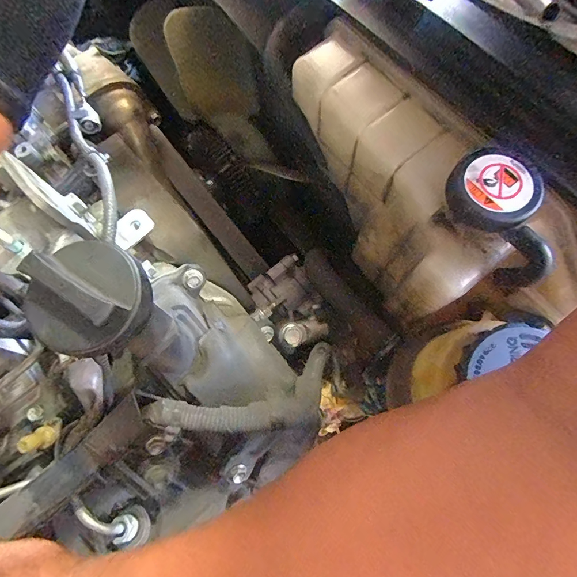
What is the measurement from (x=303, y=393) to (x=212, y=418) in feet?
0.210

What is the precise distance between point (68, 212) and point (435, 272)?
232 millimetres

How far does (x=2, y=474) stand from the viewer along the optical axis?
0.981 ft

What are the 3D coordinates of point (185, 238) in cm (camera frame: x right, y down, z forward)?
(-8.8, -4.3, 30.7)

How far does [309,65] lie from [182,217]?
0.154 m

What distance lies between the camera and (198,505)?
10.88 inches

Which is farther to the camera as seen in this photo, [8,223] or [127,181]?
[127,181]

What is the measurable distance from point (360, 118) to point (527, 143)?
0.409 ft

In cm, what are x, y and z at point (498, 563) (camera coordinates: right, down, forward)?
(6.5, 8.5, 11.1)

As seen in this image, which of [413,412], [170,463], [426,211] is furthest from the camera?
[170,463]

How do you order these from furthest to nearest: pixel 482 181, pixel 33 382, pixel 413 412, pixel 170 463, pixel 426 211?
pixel 33 382, pixel 170 463, pixel 426 211, pixel 482 181, pixel 413 412

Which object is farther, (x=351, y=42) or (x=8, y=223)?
(x=351, y=42)

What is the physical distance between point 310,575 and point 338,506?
0.027 meters

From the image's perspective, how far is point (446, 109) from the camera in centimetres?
25.5

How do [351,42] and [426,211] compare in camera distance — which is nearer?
[426,211]

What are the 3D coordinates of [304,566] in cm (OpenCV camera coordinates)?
(0.6, 11.3, 14.7)

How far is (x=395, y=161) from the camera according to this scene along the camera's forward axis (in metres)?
0.242

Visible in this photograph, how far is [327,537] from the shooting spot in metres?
0.150

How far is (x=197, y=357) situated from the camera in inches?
9.63

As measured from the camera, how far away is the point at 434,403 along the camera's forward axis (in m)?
0.166

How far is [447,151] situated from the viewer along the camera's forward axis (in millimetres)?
239

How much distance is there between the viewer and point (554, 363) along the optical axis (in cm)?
13.8

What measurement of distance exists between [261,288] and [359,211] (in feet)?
0.487
